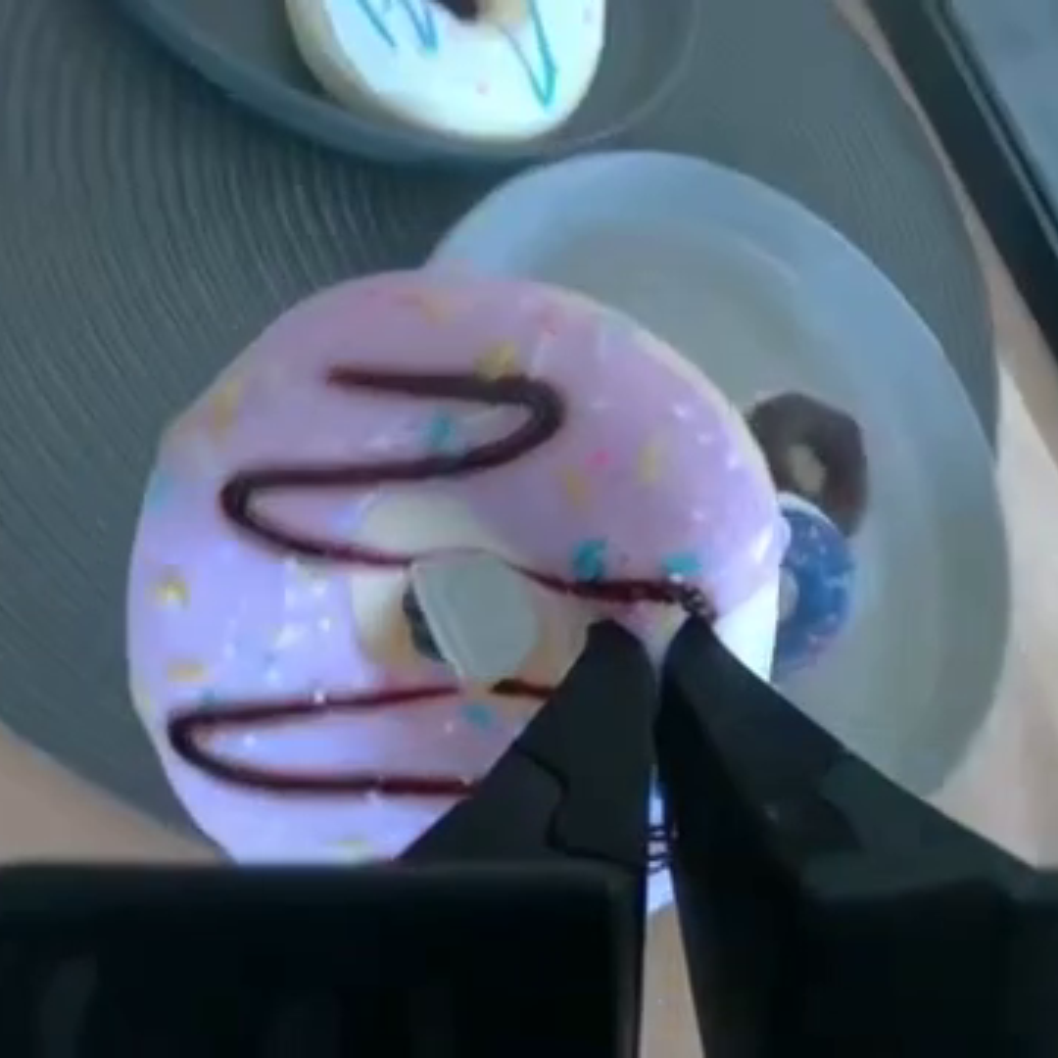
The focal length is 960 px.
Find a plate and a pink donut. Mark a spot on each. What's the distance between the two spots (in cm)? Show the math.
Plate: pixel (648, 230), depth ≈ 28.7 cm
Pink donut: pixel (454, 412), depth ≈ 11.1 cm
Difference in the image plane ≈ 8.5 cm
Depth difference = 28.7 − 11.1 = 17.6 cm
Straight-line distance = √(difference in the image plane² + depth difference²) = √(8.5² + 17.6²) = 19.5 cm
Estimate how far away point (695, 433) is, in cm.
10.9
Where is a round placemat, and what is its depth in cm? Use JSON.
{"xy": [10, 230], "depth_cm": 20.7}
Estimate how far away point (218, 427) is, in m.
0.112
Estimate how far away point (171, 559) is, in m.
0.114
